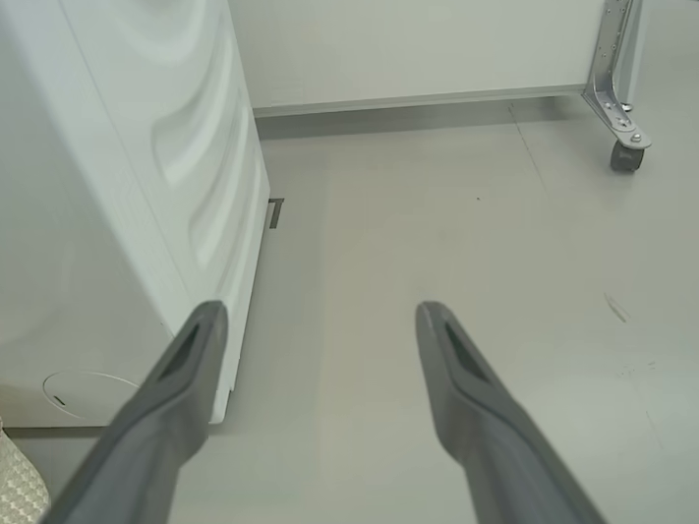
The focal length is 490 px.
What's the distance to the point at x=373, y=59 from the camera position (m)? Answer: 0.830 m
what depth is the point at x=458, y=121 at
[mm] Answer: 949 mm
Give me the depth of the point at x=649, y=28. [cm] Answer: 122.3 cm
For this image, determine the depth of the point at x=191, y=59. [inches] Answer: 17.2 in
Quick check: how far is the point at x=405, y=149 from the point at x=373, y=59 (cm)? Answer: 16.4 cm
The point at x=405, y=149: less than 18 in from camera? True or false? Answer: False
